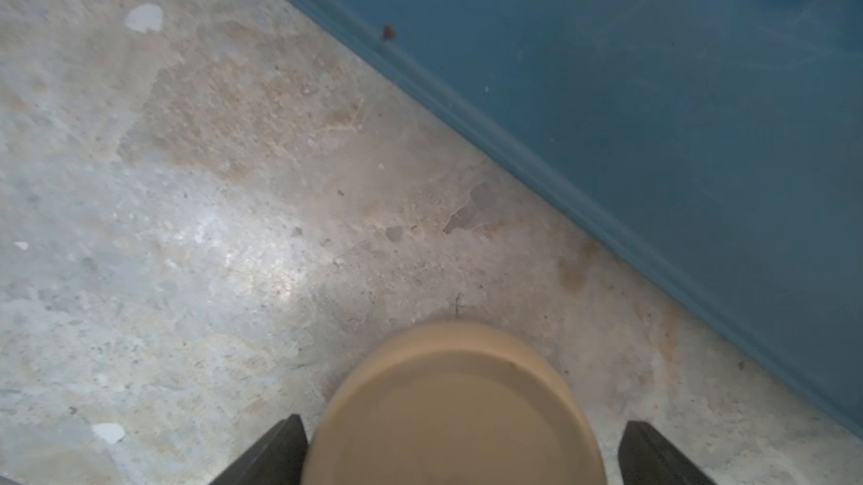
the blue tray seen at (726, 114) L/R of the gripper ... right
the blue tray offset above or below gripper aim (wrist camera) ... up: 0.072 m
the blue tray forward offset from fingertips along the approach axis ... 0.051 m
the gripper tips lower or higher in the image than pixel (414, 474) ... higher
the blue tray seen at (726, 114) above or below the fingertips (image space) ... above
